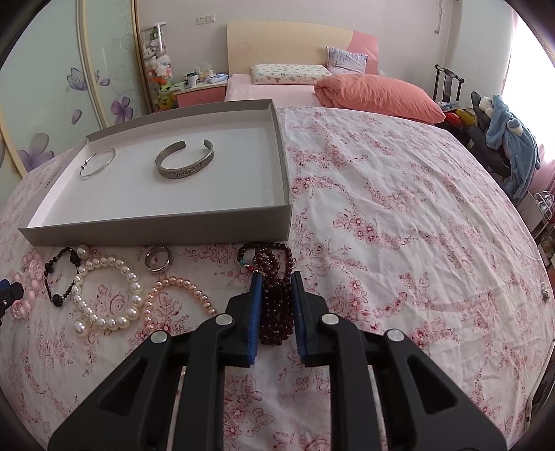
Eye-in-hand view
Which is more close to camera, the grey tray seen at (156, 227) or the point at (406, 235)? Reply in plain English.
The grey tray seen at (156, 227) sits closer.

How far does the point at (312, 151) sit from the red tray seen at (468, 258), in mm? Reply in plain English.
I don't see a red tray.

